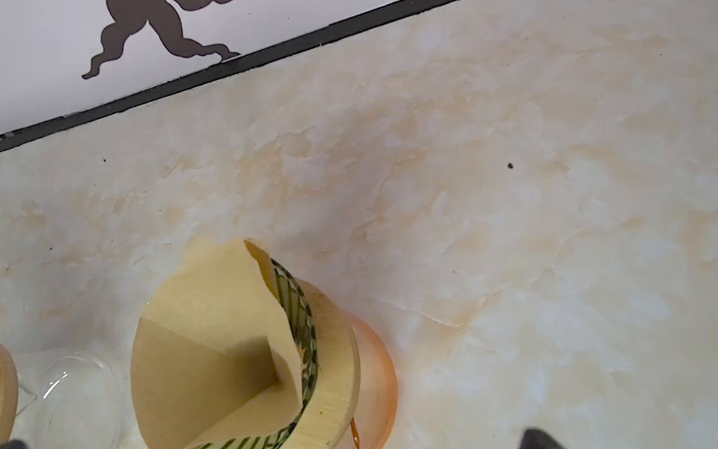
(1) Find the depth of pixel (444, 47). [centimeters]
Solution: 44.2 cm
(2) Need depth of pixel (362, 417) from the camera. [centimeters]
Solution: 29.8 cm
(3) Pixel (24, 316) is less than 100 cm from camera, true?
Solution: yes
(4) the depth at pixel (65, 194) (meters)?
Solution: 0.503 m
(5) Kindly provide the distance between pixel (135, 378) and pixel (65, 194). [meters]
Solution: 0.370 m
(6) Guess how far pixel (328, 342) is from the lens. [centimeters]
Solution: 27.1 cm
